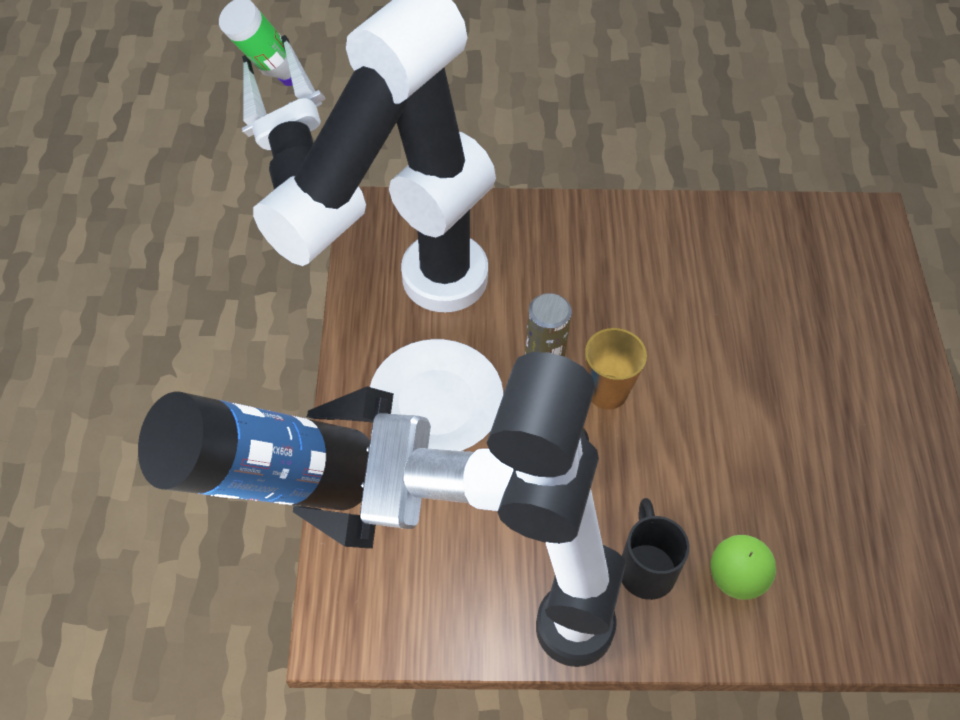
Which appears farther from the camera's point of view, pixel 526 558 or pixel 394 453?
pixel 526 558

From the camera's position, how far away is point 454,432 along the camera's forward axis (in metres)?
1.33

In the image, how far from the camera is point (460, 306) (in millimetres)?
1434

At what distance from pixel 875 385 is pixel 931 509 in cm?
18.2

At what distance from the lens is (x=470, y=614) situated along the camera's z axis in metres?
1.21

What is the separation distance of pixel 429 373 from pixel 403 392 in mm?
45

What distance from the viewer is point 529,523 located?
0.86 m

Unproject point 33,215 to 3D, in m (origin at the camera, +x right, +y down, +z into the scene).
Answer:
(-1.026, -0.332, 2.397)

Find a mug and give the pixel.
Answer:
(655,553)

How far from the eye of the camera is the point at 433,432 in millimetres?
1337

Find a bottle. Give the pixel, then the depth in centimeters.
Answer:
[250,453], 94.9 centimeters

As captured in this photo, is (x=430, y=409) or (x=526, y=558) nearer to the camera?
(x=526, y=558)

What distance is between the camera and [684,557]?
117.2 cm

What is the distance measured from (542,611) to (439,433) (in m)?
0.28

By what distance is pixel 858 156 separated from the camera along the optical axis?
8.301 ft

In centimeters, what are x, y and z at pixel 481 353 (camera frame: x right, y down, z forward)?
(0.2, -0.9, 140.7)

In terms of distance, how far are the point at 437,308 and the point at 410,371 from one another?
105mm

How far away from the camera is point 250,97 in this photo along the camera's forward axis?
52.10 inches

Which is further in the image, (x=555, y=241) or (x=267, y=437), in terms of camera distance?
(x=555, y=241)
